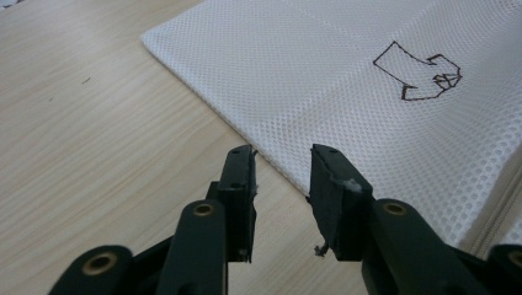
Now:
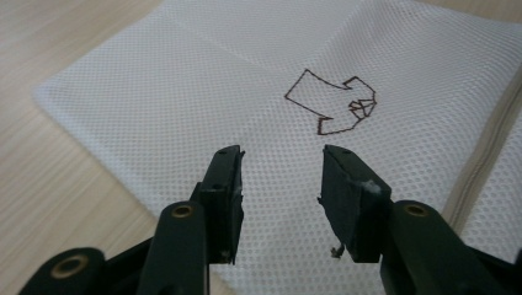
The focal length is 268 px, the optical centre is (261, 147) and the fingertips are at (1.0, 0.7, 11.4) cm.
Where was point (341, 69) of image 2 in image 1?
[427, 46]
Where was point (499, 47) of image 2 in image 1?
out of view
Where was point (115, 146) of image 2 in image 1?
[216, 89]
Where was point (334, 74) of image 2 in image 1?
[419, 49]
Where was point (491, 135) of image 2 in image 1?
out of view
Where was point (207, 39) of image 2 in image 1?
[298, 7]
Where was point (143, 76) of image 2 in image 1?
[239, 33]
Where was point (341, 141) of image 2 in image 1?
[426, 106]
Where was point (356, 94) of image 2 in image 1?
[440, 69]
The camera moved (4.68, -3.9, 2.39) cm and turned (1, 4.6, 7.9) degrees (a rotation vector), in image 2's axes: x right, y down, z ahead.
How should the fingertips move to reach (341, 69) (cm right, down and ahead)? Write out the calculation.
In image 1: (427, 46)
Lens distortion: small
With the camera's turn undone = (427, 46) rotated by (-1, -4.6, -7.9) degrees = (384, 36)
Shift in x = 384 - 341 = 43 px
Pixels from centre = 384 - 261 = 123 px
Depth = (focal length * move right - pixels from centre * move ahead) / shift = (268 * 4.68 - 123 * 2.39) / 43 = (1254.24 - 293.97) / 43 = 960.27 / 43 = 22.3 cm
Right of the camera = (x - centre x) * depth / focal length = (341 - 261) * 22.3 / 268 = 6.7 cm
Down from the camera = (y - centre y) * depth / focal length = (69 - 147) * 22.3 / 268 = -6.5 cm
From the fingertips = (right, down, depth) - fingertips = (6.7, -6.5, 22.3) - (1.0, 0.7, 11.4) = (5.7, -7.2, 10.9) cm
Would closing now pinch that exact spot? no
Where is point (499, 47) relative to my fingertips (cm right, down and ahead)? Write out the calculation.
In image 1: out of view, so can't triangulate
Estimated depth: about 21.4 cm
Right of the camera: about 19.2 cm
Down from the camera: about -8.1 cm
From the fingertips = (right, down, depth) - fingertips = (19.2, -8.1, 21.4) - (1.0, 0.7, 11.4) = (18.2, -8.8, 10.0) cm
Would closing now pinch that exact spot? no
